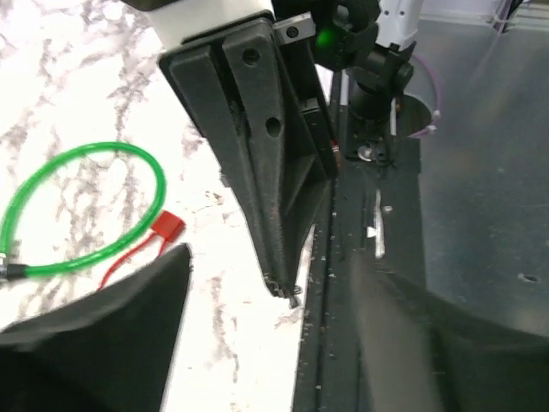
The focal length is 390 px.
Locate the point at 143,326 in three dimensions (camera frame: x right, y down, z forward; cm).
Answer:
(-3.5, 3.2, 10.5)

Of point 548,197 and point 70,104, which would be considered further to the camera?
point 70,104

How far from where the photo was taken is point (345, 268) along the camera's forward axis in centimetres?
49.7

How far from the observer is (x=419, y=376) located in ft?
0.26

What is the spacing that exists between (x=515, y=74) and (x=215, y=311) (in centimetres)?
65.1

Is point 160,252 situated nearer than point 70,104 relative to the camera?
Yes

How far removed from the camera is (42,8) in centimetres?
76.4

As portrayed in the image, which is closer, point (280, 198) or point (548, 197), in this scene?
point (280, 198)

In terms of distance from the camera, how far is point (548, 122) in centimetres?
62.0

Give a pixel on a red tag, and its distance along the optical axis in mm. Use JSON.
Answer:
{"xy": [167, 226], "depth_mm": 507}

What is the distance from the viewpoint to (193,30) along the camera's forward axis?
188 mm

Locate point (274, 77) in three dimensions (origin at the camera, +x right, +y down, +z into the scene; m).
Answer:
(0.000, -0.059, 0.179)

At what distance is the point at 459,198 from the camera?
1.797ft

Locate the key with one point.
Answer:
(294, 295)

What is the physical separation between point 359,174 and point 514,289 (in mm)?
252

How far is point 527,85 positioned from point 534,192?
0.750ft

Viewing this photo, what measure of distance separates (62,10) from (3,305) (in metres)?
0.58

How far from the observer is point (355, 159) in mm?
580

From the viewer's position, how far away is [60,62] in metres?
0.69
